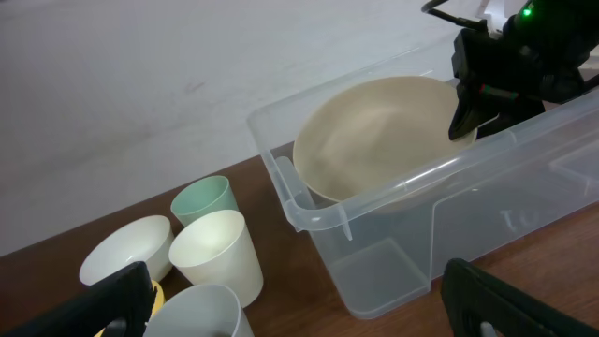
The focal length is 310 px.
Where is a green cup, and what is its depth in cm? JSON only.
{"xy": [200, 192], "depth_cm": 40.1}
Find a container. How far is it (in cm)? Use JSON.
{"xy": [520, 179], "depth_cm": 23.7}
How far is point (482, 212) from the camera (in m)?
0.241
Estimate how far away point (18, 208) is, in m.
0.562
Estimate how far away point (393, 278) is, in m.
0.243
